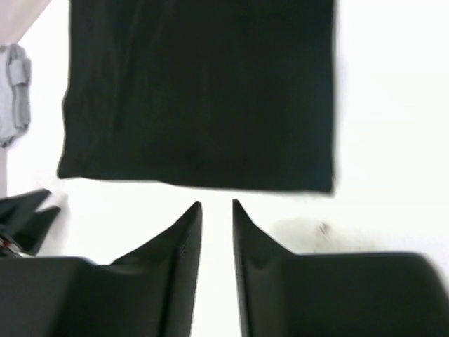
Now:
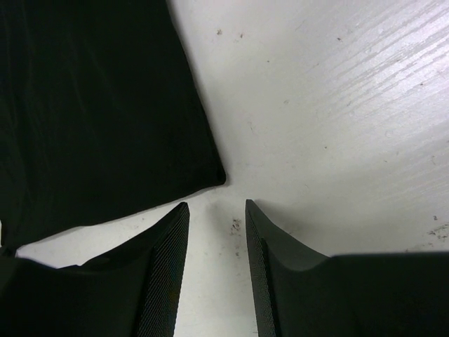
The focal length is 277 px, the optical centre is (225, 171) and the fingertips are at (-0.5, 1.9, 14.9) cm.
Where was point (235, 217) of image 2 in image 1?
[324, 222]
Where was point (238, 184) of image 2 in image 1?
[339, 197]
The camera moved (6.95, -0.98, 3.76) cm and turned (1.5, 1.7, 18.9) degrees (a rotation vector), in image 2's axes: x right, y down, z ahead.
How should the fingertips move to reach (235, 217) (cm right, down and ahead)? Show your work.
In image 1: (324, 222)
Lens distortion: small
Corrected for the turn = (324, 222) rotated by (-1.5, -1.7, -18.9) degrees = (328, 195)
Shift in x = 328 − 235 = 93 px
Pixels from centre = 328 − 225 = 103 px
Depth = (focal length × move right − pixels from centre × move ahead) / shift = (277 × 6.95 − 103 × 3.76) / 93 = (1925.15 − 387.28) / 93 = 1537.87 / 93 = 16.5 cm
Right of the camera = (x − centre x) × depth / focal length = (235 − 225) × 16.5 / 277 = 0.6 cm
Down from the camera = (y − centre y) × depth / focal length = (217 − 171) × 16.5 / 277 = 2.7 cm
From the fingertips = (right, down, depth) − fingertips = (0.6, 2.7, 16.5) − (-0.5, 1.9, 14.9) = (1.1, 0.8, 1.6) cm
Between the fingers? no
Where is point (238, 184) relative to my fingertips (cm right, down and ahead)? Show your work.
In image 1: (339, 197)
Lens distortion: small
Corrected for the turn = (339, 197) rotated by (-1.5, -1.7, -18.9) degrees = (333, 167)
Shift in x = 333 − 238 = 95 px
Pixels from centre = 333 − 225 = 108 px
Depth = (focal length × move right − pixels from centre × move ahead) / shift = (277 × 6.95 − 108 × 3.76) / 95 = (1925.15 − 406.08) / 95 = 1519.07 / 95 = 16.0 cm
Right of the camera = (x − centre x) × depth / focal length = (238 − 225) × 16.0 / 277 = 0.8 cm
Down from the camera = (y − centre y) × depth / focal length = (184 − 171) × 16.0 / 277 = 0.8 cm
From the fingertips = (right, down, depth) − fingertips = (0.8, 0.8, 16.0) − (-0.5, 1.9, 14.9) = (1.3, -1.1, 1.1) cm
Between the fingers? no
